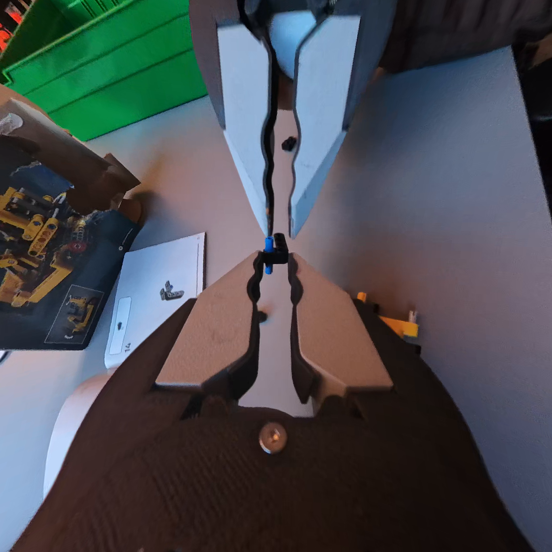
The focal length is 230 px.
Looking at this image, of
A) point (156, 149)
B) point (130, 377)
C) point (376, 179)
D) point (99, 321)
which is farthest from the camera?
point (156, 149)

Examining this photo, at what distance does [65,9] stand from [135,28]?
27.8 centimetres

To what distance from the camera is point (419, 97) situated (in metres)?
0.208

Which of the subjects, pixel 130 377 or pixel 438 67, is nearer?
pixel 130 377

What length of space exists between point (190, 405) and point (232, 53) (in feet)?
0.489

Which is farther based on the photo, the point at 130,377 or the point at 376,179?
the point at 376,179

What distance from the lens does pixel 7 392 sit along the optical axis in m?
0.247

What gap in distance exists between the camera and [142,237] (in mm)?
261

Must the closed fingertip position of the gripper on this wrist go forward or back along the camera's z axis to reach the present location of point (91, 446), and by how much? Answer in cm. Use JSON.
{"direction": "back", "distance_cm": 10.1}

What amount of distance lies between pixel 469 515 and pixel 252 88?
6.31 inches

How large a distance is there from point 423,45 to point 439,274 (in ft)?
0.665

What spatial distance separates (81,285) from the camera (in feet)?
0.720

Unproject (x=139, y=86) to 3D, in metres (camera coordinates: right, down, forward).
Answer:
(-0.173, -0.240, 0.293)

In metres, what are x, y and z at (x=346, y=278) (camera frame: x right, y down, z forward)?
(0.054, 0.002, 0.177)

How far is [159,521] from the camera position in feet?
0.129

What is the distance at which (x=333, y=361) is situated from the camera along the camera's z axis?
0.231ft

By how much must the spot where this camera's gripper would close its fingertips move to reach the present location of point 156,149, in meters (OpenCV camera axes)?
(-0.157, -0.152, 0.153)

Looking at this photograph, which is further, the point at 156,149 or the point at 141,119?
the point at 141,119

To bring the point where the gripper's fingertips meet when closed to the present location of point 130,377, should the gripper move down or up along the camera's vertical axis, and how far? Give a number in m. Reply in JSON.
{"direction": "down", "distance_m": 0.044}

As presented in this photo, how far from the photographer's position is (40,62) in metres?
0.262

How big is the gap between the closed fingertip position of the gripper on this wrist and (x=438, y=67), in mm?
238

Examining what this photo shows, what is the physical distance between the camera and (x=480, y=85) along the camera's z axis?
0.635 ft

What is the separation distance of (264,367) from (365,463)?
135mm

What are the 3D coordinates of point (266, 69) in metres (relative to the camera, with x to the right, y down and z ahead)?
(-0.005, -0.099, 0.111)

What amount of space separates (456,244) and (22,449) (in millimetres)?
411

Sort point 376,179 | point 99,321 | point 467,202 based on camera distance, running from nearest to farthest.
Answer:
point 467,202
point 376,179
point 99,321

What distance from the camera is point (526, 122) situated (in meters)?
0.172
